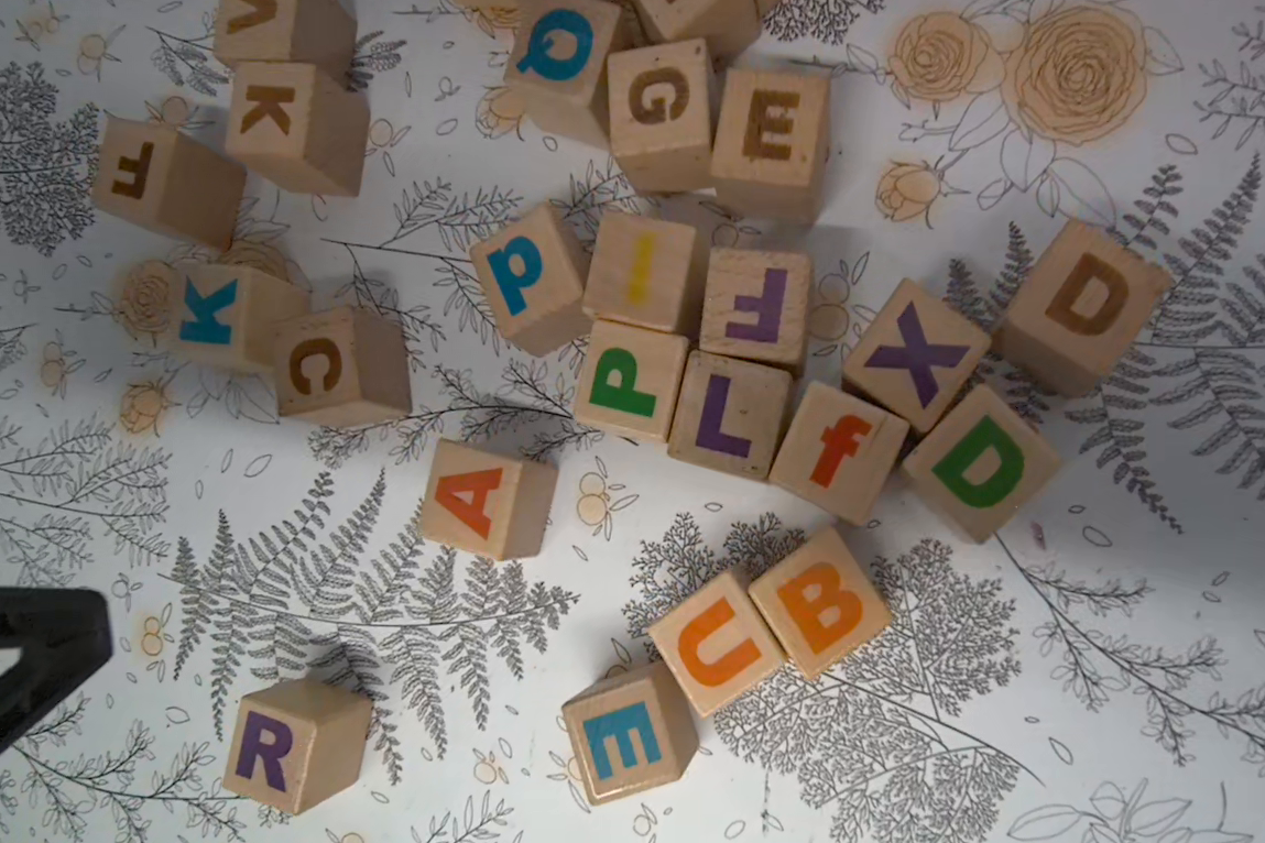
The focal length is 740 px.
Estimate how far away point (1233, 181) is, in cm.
21.4
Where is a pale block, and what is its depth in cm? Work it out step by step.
Position in the image: (821, 604)
Endpoints: (787, 557), (853, 650)
Apparent size = sqrt((853 - 787)**2 + (650 - 557)**2) = 114 px
Physical size ~ 3.0 cm
Distance from the camera = focal length * physical size / apparent size = 740 * 3.0 / 114 = 19.5 cm
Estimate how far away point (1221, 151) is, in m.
0.215
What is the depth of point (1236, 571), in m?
0.211
